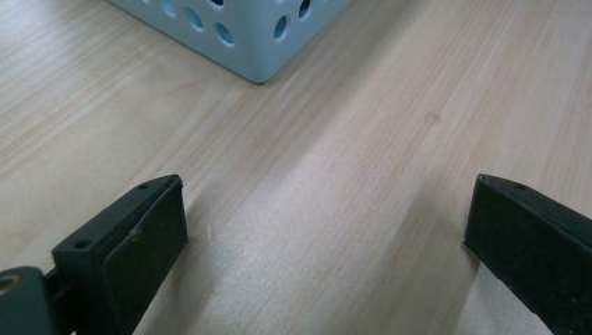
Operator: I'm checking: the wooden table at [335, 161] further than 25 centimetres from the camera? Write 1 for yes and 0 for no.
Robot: 0
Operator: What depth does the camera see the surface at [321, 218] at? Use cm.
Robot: The camera is 10.1 centimetres from the surface at [321, 218].
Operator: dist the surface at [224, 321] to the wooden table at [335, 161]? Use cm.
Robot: approx 6.4 centimetres
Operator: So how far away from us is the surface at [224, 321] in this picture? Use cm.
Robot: I'd say 8.7 centimetres.
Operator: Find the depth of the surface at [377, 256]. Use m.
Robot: About 0.096 metres from the camera.
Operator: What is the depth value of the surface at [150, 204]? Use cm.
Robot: Close to 7.0 centimetres.
